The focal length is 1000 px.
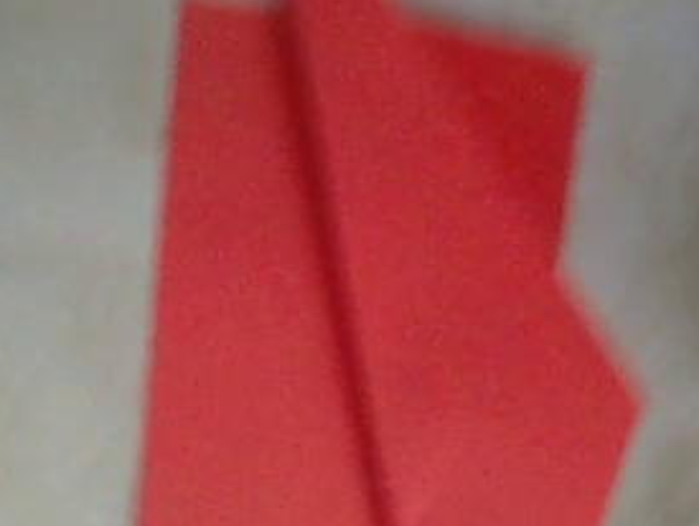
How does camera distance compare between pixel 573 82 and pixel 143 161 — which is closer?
pixel 143 161

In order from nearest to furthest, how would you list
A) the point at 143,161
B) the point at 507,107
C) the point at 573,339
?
the point at 143,161, the point at 507,107, the point at 573,339

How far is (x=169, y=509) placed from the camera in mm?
155

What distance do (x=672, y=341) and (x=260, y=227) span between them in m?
0.14

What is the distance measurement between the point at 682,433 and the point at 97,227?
0.19 metres

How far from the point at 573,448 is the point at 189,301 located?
11.6 cm

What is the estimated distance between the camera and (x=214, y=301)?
0.503 feet

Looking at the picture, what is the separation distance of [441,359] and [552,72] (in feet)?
0.20

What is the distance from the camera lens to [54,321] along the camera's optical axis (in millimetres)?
136

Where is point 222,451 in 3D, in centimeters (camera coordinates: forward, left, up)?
(16.0, 2.0, -3.0)

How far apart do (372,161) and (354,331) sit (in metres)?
0.03

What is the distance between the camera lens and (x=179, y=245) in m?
0.15

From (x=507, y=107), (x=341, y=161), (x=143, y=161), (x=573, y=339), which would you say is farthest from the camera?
(x=573, y=339)

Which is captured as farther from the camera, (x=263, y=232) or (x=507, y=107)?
(x=507, y=107)

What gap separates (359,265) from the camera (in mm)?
173

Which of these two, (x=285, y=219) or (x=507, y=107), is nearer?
(x=285, y=219)

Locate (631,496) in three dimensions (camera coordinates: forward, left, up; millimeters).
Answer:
(256, -71, -59)

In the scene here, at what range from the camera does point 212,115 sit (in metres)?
0.15

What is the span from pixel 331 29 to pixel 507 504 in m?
0.11

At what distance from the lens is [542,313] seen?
21.2cm

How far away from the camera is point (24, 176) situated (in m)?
0.13

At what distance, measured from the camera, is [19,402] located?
13.4 cm

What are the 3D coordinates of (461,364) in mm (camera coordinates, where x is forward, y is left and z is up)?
(197, -22, -20)
